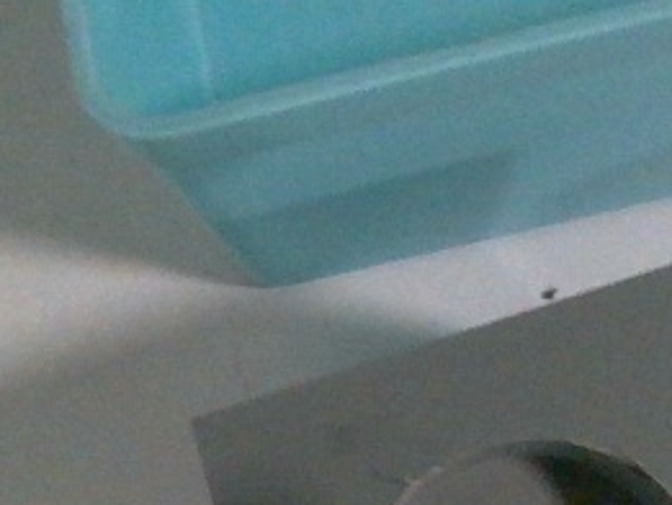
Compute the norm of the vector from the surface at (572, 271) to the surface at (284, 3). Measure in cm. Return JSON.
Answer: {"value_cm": 10.5}
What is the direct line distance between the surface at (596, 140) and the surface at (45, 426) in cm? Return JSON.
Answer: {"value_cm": 14.7}
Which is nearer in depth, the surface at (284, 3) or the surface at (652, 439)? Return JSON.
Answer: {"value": "surface at (652, 439)"}
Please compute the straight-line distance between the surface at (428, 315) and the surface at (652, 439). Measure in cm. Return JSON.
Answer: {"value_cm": 9.8}
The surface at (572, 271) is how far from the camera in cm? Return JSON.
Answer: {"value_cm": 25.4}
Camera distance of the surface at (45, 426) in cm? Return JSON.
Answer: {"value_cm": 25.2}
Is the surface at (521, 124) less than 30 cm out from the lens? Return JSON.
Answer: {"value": true}
